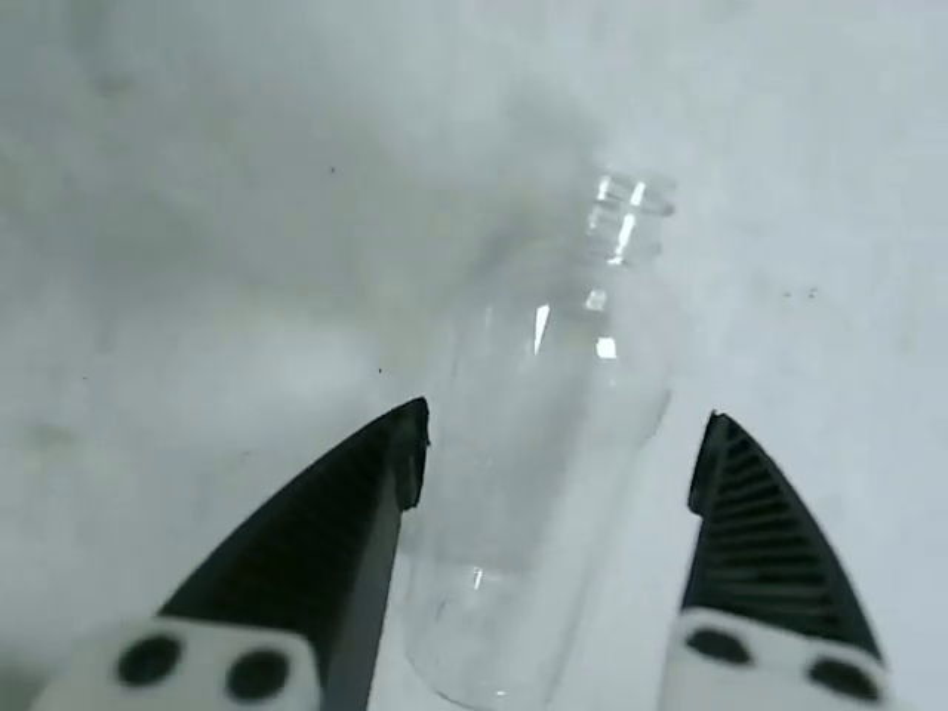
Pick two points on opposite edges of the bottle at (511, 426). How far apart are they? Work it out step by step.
True size ≈ 4.7 cm
Opposite edges: (436, 402), (630, 464)
Size in pixels = sqrt((630 - 436)^2 + (464 - 402)^2) = 204 px
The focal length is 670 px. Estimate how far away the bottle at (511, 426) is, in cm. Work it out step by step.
Depth = focal length * true size / size in pixels = 670 * 4.7 / 204 = 15.4 cm
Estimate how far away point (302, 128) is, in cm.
12.9
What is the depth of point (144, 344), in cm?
14.9
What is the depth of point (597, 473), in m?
0.157
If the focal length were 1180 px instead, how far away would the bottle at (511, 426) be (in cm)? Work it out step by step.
Depth = focal length * true size / size in pixels = 1180 * 4.7 / 204 = 27.2 cm
